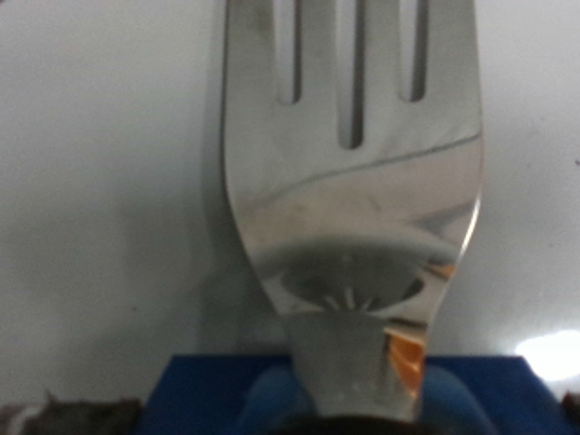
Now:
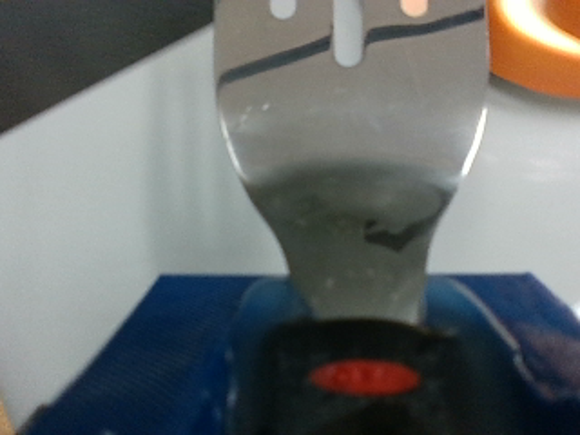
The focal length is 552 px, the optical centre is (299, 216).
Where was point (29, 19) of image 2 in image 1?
out of view
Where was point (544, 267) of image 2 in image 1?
out of view
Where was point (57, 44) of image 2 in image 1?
out of view
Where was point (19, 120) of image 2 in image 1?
out of view
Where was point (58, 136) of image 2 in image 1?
out of view
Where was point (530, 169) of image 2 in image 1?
out of view
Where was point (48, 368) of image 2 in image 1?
out of view
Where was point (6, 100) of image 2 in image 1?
out of view
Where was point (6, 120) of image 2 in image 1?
out of view
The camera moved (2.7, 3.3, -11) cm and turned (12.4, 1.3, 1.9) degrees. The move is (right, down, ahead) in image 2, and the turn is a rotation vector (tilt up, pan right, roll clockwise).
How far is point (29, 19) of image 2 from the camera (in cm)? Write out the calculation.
In image 1: out of view, so can't triangulate
Estimated depth ≈ 39.5 cm
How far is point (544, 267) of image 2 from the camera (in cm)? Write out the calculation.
In image 1: out of view, so can't triangulate
Estimated depth ≈ 18.6 cm
